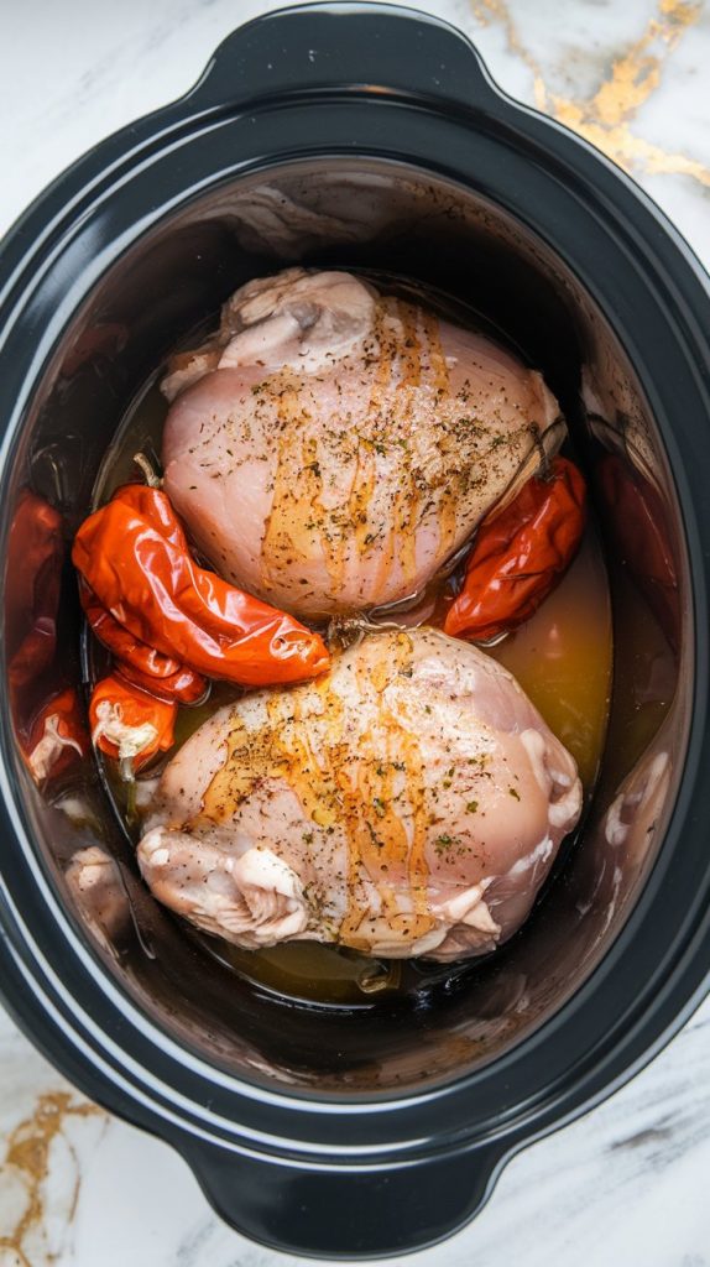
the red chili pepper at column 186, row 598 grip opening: 3 cm.
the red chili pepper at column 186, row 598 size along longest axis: 9 cm.
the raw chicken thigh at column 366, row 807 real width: 10 cm.
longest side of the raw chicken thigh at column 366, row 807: 15 cm.
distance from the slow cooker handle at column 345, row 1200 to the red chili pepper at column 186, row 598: 21 cm.
